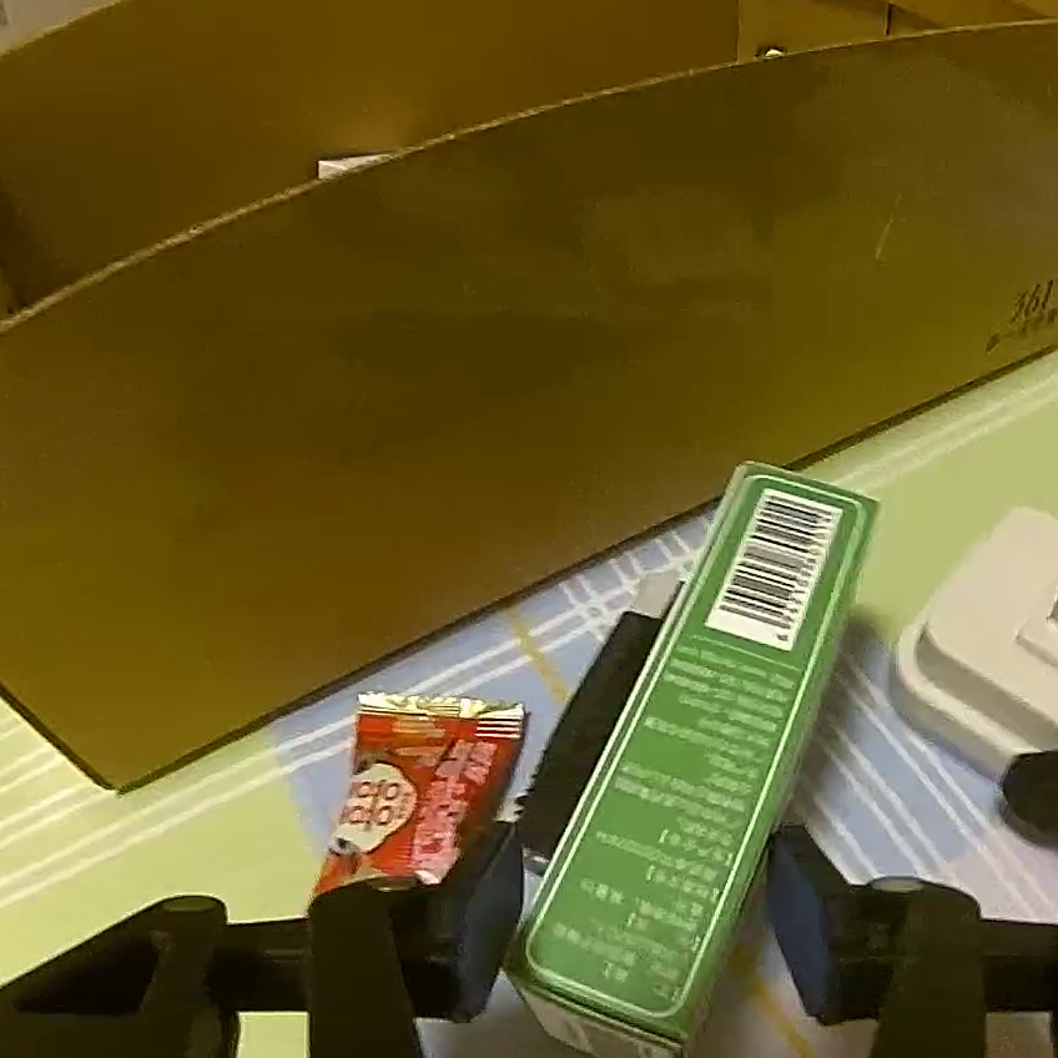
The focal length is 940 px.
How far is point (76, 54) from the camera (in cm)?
22.8
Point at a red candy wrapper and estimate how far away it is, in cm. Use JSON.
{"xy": [434, 762], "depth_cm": 20.2}
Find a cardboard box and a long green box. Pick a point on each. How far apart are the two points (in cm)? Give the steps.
Cardboard box: pixel (177, 419), depth ≈ 14.4 cm
Long green box: pixel (621, 948), depth ≈ 13.4 cm
Gap in the image plane ≈ 11.4 cm
Depth gap = 14.4 - 13.4 = 1.0 cm
Total distance = sqrt(gap in the image plane^2 + depth gap^2) = sqrt(11.4^2 + 1.0^2) = 11.4 cm
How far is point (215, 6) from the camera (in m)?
0.245
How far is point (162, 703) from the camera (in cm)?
19.3
